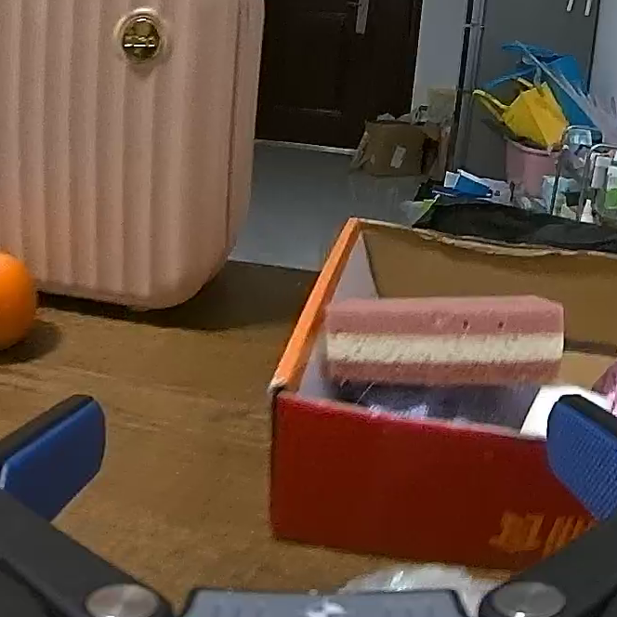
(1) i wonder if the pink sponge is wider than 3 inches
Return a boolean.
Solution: false
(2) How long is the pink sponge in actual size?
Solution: 3.9 inches end to end.
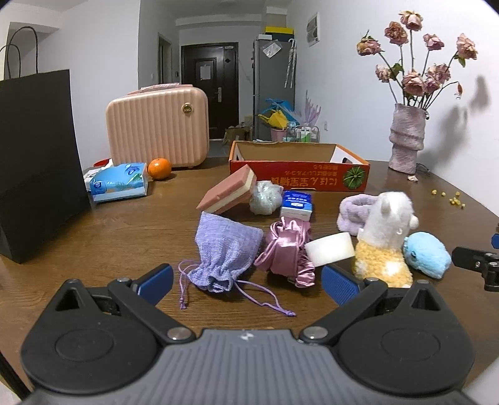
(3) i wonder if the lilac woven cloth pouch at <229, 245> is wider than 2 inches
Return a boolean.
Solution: true
